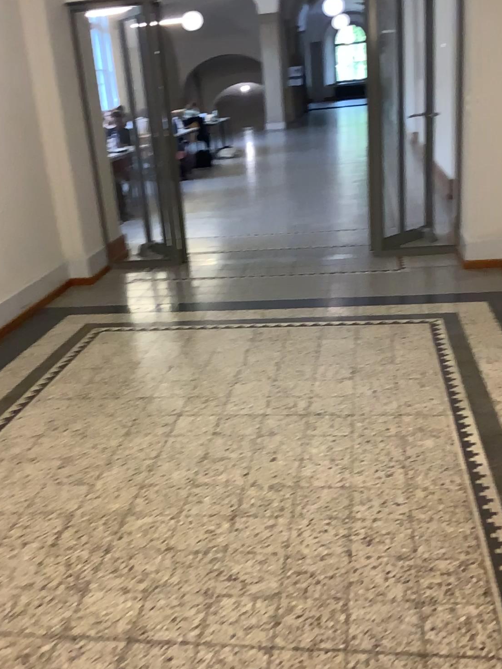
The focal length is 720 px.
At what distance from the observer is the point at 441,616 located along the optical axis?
203 cm

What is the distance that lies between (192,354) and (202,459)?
121cm

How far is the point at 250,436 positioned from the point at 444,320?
1706mm

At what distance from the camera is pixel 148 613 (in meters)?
2.13

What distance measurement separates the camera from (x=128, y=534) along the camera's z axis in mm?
2515

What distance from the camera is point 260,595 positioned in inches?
85.5

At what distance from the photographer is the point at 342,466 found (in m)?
2.84

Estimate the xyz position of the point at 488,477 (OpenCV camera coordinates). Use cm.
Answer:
(87, 52, 267)

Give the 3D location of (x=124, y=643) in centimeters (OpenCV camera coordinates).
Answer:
(-35, 86, 202)

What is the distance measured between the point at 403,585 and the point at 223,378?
1.77m

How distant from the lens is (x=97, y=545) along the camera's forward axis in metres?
2.47

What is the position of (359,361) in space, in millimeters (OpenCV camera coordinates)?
(570, 141, 3816)

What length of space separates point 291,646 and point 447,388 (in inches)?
69.9

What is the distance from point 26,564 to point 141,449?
80 cm

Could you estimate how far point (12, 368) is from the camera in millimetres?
4132

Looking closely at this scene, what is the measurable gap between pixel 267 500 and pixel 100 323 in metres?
2.44

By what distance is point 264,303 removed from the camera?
4.86 m

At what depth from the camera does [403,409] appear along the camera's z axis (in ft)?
10.7
